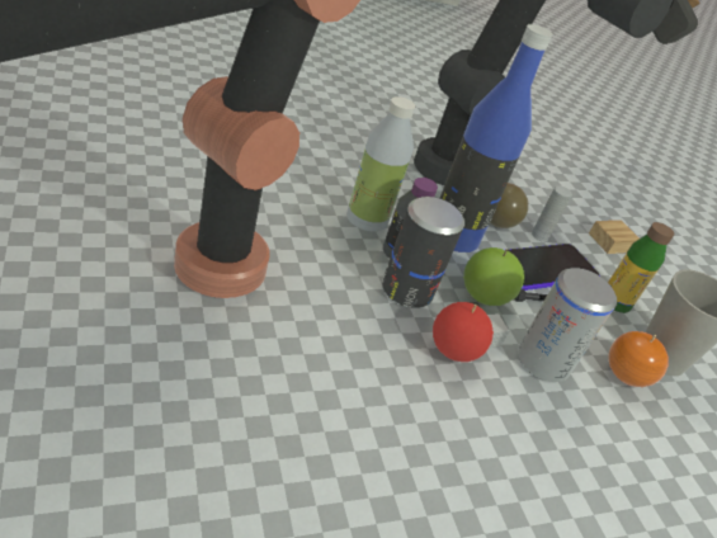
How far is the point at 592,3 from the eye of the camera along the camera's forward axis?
890mm

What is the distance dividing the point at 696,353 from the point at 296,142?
0.53 m

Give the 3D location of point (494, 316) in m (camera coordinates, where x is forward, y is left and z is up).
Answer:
(0.777, -0.159, -0.055)

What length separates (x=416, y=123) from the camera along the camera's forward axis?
3.836 ft

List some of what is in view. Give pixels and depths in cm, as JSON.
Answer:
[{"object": "can", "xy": [421, 251], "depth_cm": 73.6}, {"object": "ball", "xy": [510, 207], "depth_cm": 93.0}, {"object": "bottle", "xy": [382, 168], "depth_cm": 82.9}, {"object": "block", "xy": [613, 236], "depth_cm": 98.7}]

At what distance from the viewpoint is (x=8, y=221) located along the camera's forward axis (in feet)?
2.44

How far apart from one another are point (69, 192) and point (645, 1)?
2.473 ft

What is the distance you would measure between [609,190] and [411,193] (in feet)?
1.68

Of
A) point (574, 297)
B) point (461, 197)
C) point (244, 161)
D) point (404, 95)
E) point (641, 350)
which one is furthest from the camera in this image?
point (404, 95)

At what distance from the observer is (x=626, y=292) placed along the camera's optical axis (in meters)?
0.87

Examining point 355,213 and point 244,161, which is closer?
point 244,161

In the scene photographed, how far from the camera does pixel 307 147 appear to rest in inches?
40.02

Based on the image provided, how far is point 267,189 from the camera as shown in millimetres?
907

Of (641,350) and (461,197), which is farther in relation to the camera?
(461,197)

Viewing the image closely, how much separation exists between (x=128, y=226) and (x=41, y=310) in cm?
15.7

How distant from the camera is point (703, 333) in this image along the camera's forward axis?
0.76 metres

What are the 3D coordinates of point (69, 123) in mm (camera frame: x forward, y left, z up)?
(912, 391, 197)

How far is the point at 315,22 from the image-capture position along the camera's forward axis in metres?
0.59
